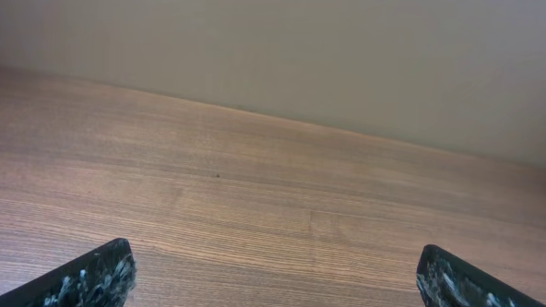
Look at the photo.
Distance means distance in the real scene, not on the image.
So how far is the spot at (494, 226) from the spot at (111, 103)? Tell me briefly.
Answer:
My estimate is 66.1 cm.
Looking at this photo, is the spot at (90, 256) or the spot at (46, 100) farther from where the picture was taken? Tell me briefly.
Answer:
The spot at (46, 100) is farther.
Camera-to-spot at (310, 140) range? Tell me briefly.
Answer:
That's 56.4 cm.
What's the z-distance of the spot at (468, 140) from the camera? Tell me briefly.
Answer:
The spot at (468, 140) sits about 66.3 cm away.
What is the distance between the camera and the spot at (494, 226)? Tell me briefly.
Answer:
Roughly 43.9 cm from the viewpoint.
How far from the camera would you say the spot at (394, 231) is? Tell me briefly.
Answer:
The depth is 38.4 cm.
